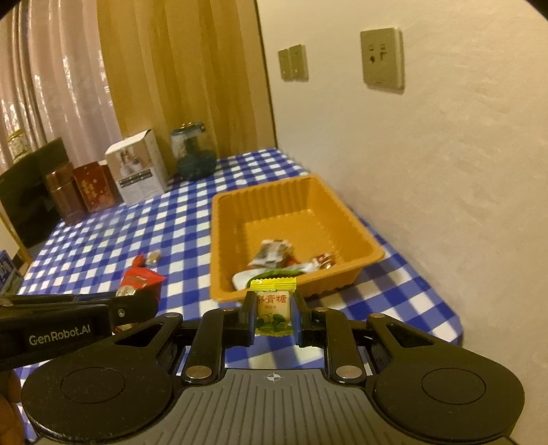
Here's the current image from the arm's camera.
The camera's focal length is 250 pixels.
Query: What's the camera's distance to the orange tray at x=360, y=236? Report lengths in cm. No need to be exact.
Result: about 33 cm
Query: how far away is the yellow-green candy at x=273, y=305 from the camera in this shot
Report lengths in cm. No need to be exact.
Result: about 14 cm
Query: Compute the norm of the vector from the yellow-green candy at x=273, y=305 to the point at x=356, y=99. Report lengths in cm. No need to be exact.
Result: about 37 cm
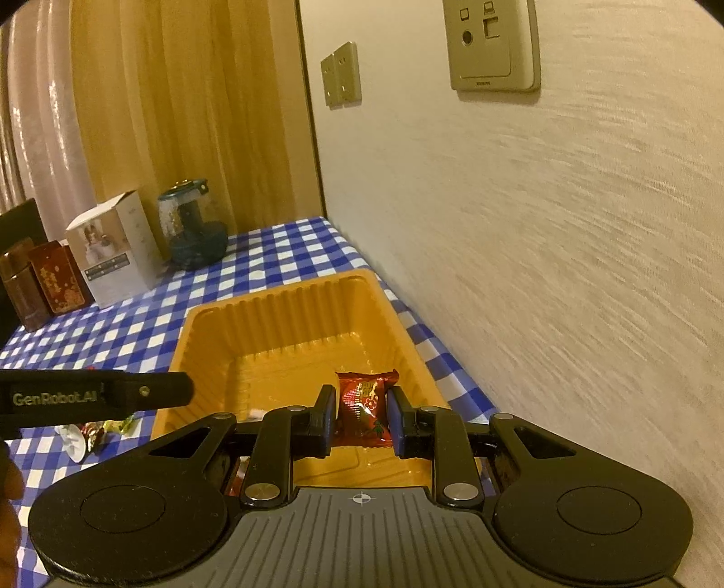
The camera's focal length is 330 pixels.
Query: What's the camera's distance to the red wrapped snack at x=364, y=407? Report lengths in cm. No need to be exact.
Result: about 14 cm
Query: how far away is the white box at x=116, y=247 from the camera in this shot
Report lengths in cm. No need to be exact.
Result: about 49 cm
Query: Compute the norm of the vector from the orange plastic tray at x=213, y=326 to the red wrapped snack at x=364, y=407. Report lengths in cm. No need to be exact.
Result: about 27 cm
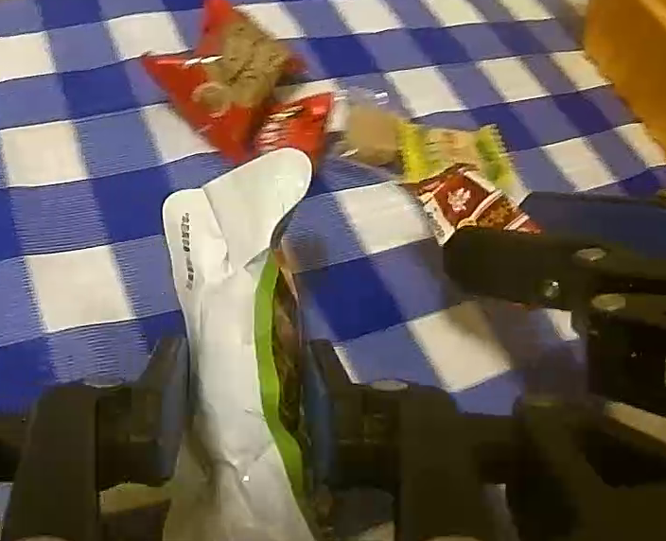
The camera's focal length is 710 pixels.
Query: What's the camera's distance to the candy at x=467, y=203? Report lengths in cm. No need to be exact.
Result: about 20 cm
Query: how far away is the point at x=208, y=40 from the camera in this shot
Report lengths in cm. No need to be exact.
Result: about 25 cm
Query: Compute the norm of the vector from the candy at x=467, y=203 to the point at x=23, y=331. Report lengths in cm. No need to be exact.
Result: about 13 cm
